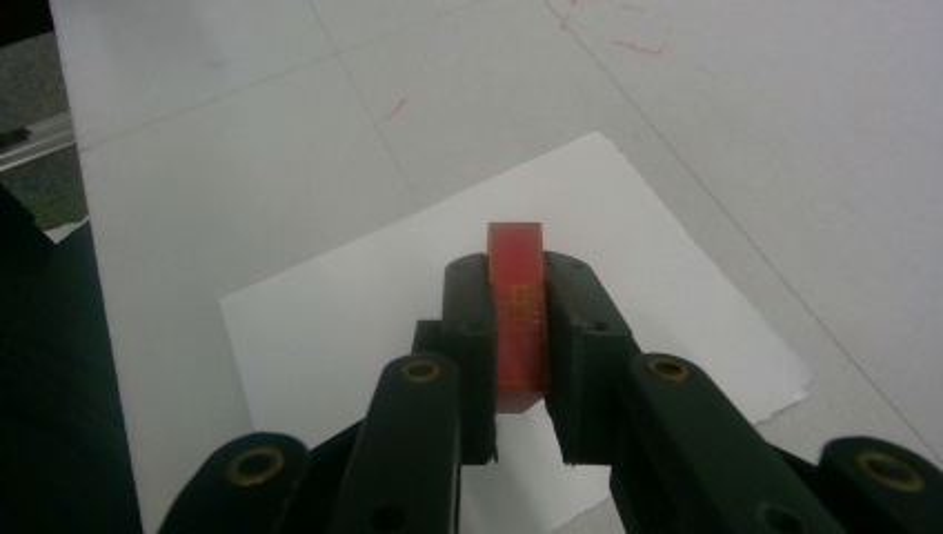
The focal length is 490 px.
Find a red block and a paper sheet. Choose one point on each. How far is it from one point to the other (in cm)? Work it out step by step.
Red block: at (514, 239), depth ~ 10.1 cm
Paper sheet: at (323, 321), depth ~ 15.1 cm
Difference across the image ~ 6.0 cm
Depth difference = 15.1 - 10.1 = 5.0 cm
Total distance = sqrt(difference across the image**2 + depth difference**2) = sqrt(6.0**2 + 5.0**2) = 7.8 cm
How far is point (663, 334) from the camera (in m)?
0.145
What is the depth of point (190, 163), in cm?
18.0
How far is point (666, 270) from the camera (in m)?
0.154
